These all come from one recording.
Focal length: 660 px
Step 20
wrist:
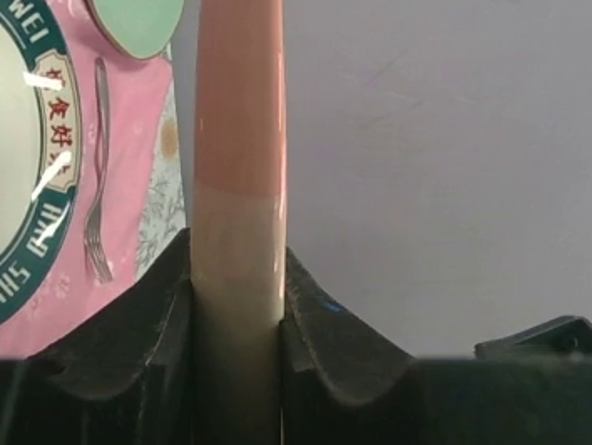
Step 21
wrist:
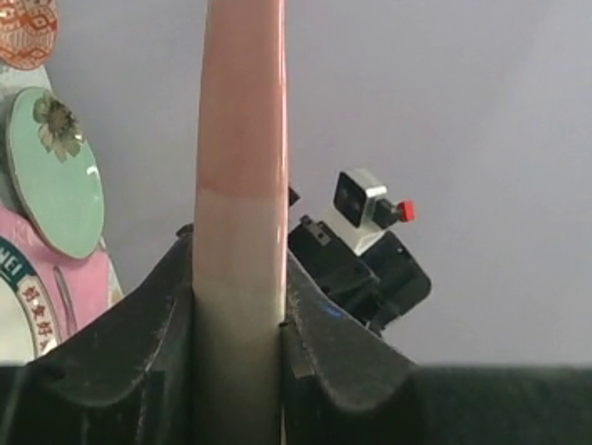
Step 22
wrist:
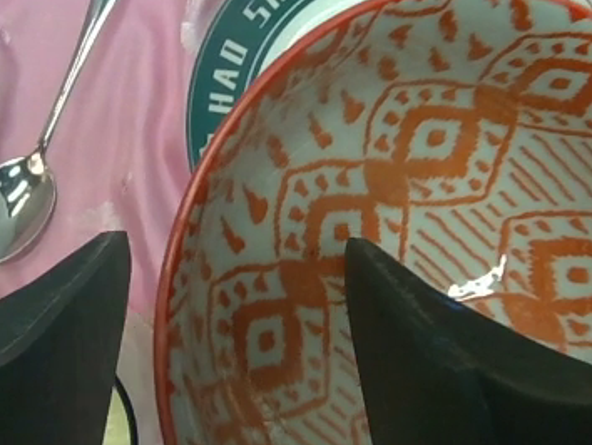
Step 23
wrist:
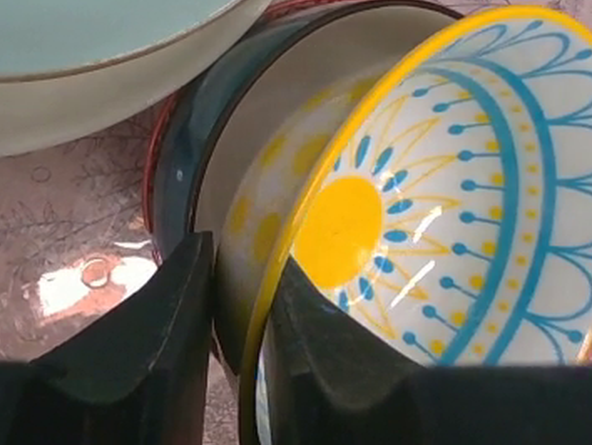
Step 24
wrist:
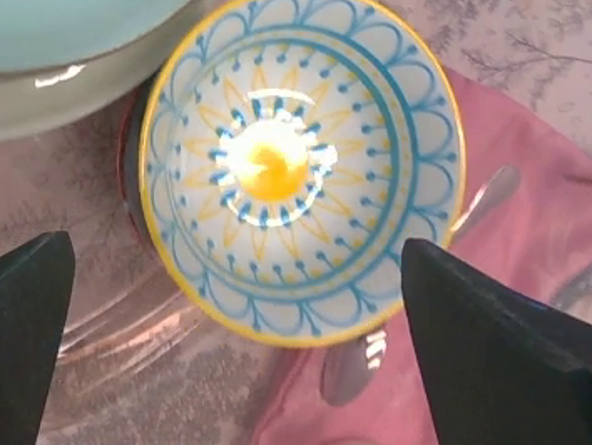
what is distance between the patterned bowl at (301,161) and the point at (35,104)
0.105 metres
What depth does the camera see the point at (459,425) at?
0.118 metres
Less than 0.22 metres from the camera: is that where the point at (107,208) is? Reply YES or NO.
NO
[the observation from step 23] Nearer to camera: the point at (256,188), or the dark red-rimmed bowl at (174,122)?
The point at (256,188)
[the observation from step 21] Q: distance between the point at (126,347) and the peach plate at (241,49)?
0.050 metres
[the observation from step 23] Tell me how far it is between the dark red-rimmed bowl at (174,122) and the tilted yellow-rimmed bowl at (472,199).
0.089 metres
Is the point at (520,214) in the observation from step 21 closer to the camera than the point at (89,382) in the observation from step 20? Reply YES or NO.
NO
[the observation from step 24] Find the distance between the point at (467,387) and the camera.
0.114 metres
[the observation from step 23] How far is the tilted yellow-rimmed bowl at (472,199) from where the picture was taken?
0.196 metres
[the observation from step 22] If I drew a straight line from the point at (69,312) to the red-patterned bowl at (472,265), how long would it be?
0.109 metres
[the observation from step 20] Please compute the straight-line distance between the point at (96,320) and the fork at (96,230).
0.402 metres
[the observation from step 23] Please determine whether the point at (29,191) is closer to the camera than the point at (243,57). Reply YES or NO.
NO
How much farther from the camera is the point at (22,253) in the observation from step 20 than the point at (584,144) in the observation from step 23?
0.197 metres
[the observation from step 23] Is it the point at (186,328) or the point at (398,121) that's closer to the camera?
The point at (186,328)
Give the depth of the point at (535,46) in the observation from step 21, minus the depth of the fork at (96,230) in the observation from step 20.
0.294 metres
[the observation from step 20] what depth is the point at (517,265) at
0.659 metres
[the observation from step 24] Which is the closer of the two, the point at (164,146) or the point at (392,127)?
The point at (164,146)
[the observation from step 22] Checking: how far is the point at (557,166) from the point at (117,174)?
0.207 metres
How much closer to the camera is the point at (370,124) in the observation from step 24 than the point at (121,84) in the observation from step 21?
0.558 metres
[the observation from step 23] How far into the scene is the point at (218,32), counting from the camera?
0.164 metres
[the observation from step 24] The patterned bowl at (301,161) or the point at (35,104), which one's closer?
The point at (35,104)
